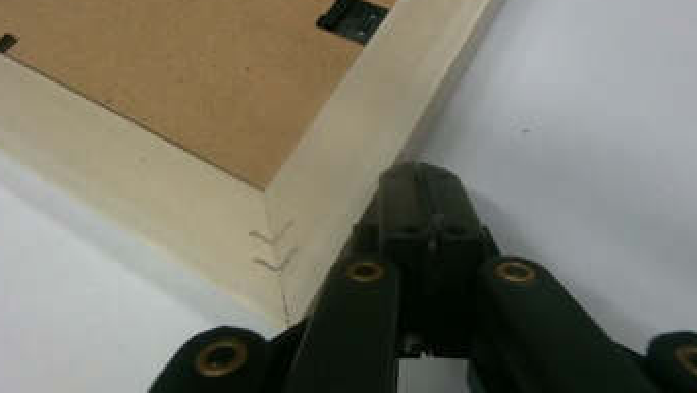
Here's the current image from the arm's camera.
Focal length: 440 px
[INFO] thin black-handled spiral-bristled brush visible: No
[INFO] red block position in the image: Not in the image
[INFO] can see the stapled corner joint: Yes
